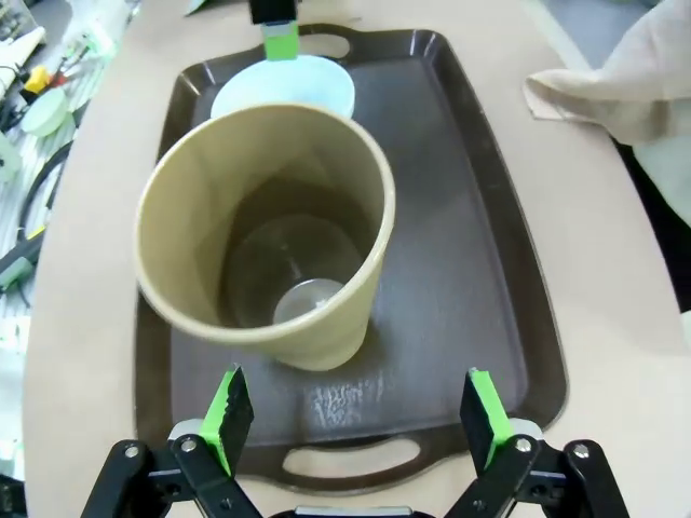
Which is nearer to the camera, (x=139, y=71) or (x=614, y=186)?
(x=614, y=186)

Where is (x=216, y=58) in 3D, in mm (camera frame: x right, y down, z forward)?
(-143, -224, 361)

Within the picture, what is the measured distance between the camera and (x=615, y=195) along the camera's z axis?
0.29m

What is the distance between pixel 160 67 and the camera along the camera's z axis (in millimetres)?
408

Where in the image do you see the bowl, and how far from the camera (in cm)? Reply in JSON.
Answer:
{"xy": [312, 91], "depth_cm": 28.5}

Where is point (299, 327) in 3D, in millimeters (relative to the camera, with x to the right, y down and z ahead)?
(-14, 16, 104)

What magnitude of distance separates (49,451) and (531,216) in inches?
17.90

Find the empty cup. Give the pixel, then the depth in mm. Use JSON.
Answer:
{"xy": [260, 193], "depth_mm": 177}

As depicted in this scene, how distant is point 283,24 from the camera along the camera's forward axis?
20.2cm

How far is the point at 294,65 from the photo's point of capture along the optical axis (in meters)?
0.30

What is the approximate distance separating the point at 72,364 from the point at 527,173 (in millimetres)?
423

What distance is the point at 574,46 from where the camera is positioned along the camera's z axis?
1606 millimetres

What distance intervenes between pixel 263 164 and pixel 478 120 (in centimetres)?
22.0

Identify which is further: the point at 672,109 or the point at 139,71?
the point at 139,71

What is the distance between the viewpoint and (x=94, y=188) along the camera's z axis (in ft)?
1.11

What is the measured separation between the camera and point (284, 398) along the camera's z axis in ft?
0.81

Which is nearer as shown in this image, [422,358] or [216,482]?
[216,482]

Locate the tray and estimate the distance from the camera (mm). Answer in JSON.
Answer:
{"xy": [465, 270], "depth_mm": 273}

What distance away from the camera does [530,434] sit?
9.5 centimetres

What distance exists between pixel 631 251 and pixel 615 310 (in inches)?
2.29
